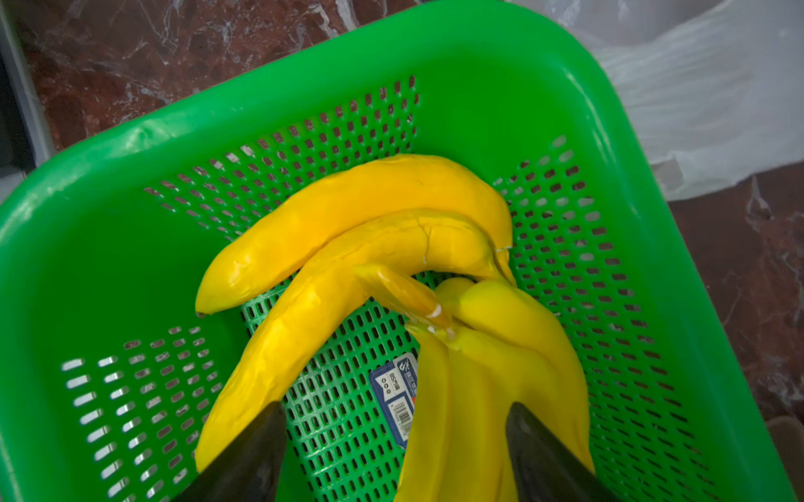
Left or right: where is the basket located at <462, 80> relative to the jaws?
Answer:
right
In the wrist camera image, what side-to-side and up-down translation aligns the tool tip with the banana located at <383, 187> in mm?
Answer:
6 millimetres left and 50 millimetres up
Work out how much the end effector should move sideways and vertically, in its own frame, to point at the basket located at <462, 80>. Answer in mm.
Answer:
31 millimetres right and 96 millimetres up
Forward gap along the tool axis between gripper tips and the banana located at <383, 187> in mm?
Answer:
~86 millimetres
